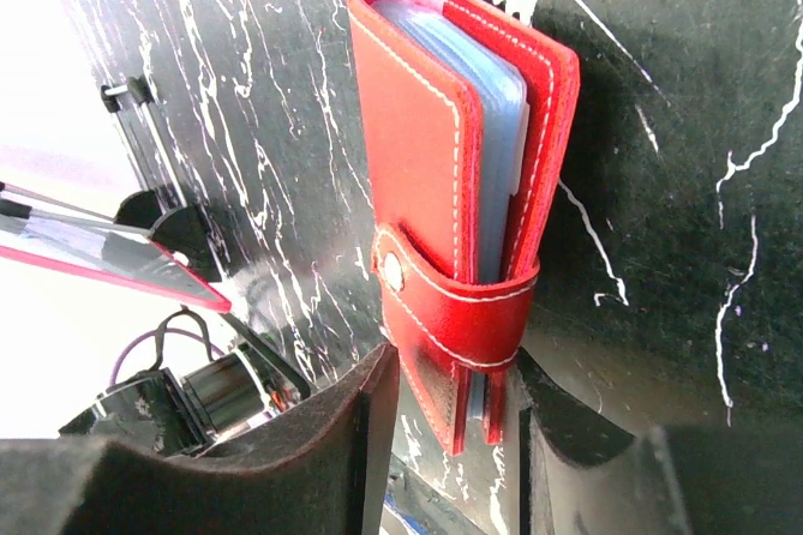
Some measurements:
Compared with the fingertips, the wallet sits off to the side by 0.003 m right.
